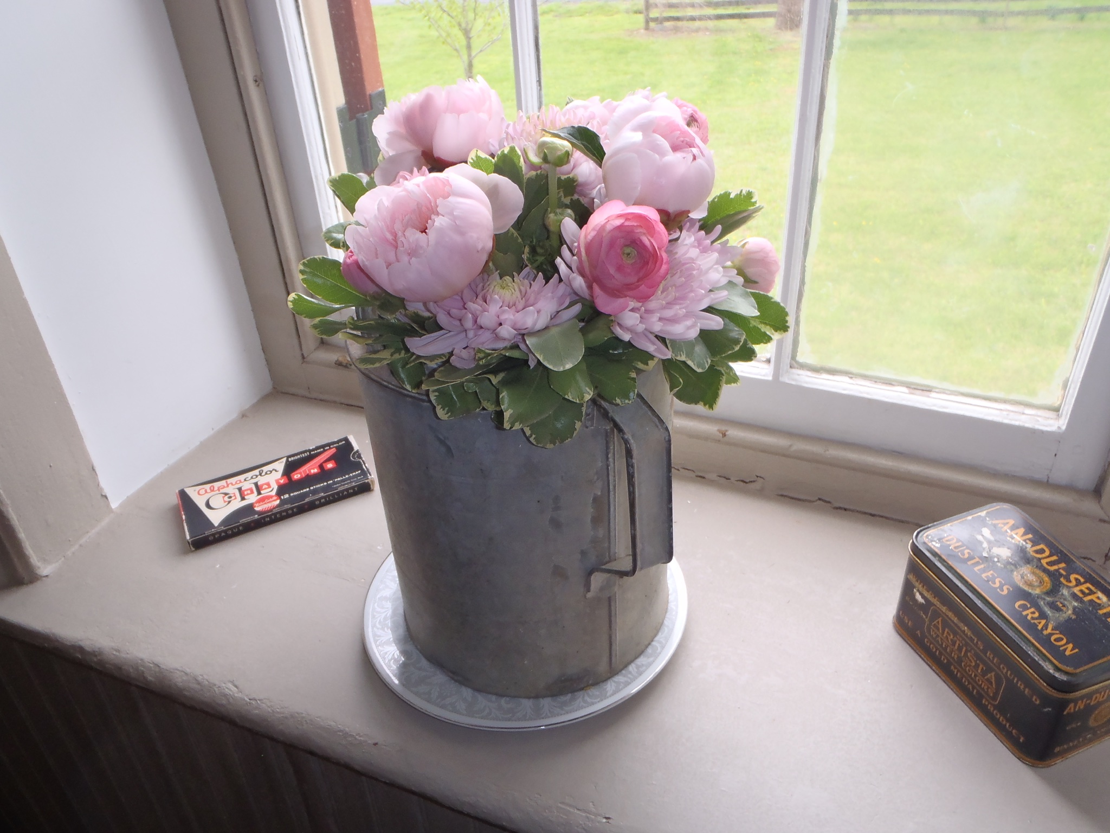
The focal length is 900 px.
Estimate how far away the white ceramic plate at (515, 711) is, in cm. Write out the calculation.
Edge pixels: (364, 636), (681, 640)
Real size ≈ 20.2 cm
Size in the image = √((681 - 364)² + (640 - 636)²) = 317 px
Distance = focal length × real size / size in the image = 900 × 20.2 / 317 = 57.4 cm
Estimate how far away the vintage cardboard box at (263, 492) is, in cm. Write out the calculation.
Edge pixels: (182, 522), (363, 459)
Real size ≈ 14.8 cm
Size in the image = √((363 - 182)² + (522 - 459)²) = 192 px
Distance = focal length × real size / size in the image = 900 × 14.8 / 192 = 69.4 cm
